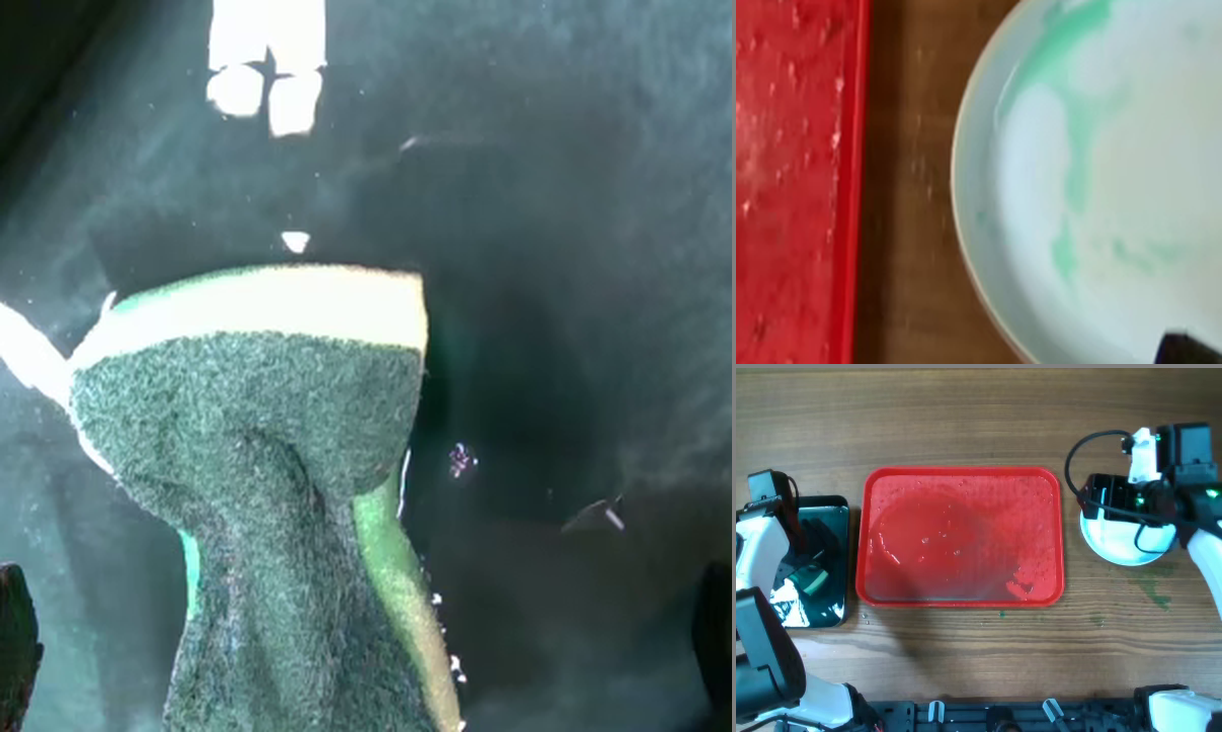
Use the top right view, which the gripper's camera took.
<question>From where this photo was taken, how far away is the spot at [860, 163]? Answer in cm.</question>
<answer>Roughly 27.2 cm.</answer>
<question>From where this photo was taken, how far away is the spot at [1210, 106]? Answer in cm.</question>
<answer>Roughly 26.4 cm.</answer>
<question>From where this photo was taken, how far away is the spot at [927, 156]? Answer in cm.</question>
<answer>Roughly 27.8 cm.</answer>
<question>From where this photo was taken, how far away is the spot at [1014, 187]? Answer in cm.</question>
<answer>Roughly 27.0 cm.</answer>
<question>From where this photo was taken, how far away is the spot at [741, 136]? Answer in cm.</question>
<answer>Roughly 28.4 cm.</answer>
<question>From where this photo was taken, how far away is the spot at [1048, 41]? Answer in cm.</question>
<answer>Roughly 25.9 cm.</answer>
